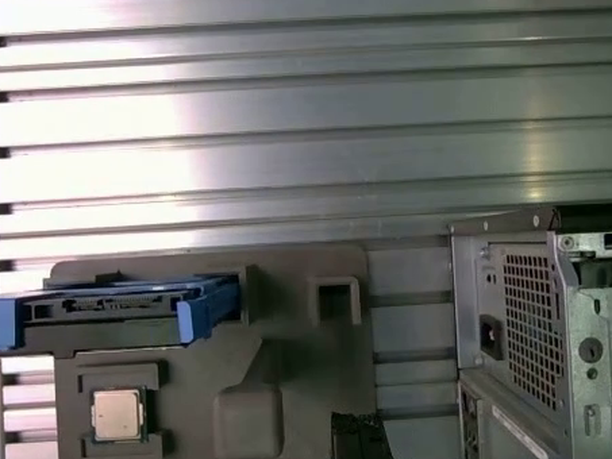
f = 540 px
Query: Suppose a laser rangefinder on the camera measures both. Which reflection returns later, the disk or the processor chip seen at <116, 415>?
Result: The processor chip.
Query: Which fits the blank to make this true, farther from or closer to: 'the disk is ___ the camera than the processor chip seen at <116, 415>'?
Result: Closer to.
